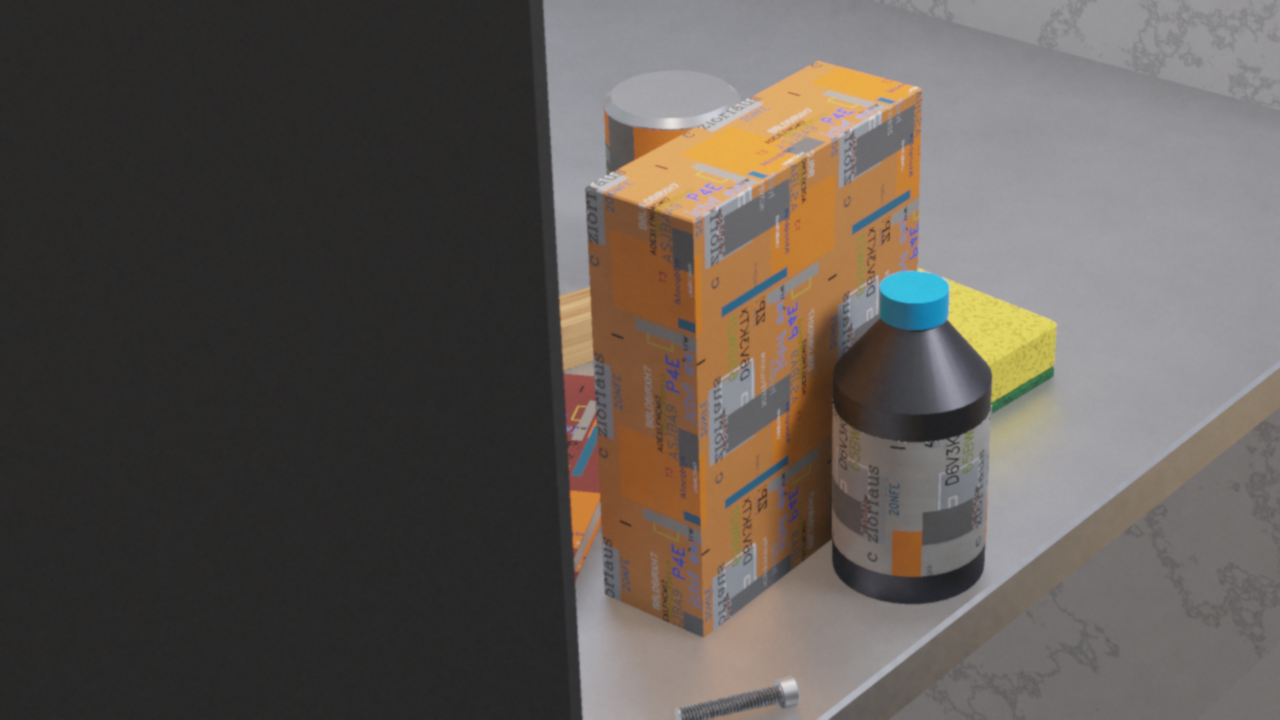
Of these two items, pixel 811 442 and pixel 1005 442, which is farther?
pixel 1005 442

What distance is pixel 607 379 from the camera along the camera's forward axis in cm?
105.4

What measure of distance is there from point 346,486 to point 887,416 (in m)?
0.396

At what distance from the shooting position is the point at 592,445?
1.202 metres

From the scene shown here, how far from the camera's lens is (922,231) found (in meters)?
1.425

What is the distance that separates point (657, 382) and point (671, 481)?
0.047 metres

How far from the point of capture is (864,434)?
106.7 centimetres

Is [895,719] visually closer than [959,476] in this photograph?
No

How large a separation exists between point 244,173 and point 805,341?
447 mm

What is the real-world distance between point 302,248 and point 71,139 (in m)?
0.074

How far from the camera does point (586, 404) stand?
1237mm

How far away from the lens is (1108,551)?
180.0cm

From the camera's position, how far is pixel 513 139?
632 millimetres

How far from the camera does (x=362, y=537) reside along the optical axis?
28.20 inches

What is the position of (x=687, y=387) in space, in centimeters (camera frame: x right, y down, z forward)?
(2.0, 1.1, 102.4)

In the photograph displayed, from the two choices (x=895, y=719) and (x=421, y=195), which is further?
(x=895, y=719)

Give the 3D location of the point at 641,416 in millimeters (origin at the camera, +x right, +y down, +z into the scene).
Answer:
(1, 24, 1049)

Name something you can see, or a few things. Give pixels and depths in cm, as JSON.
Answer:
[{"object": "box", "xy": [739, 331], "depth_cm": 103.3}, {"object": "bolt", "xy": [744, 701], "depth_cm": 102.9}]
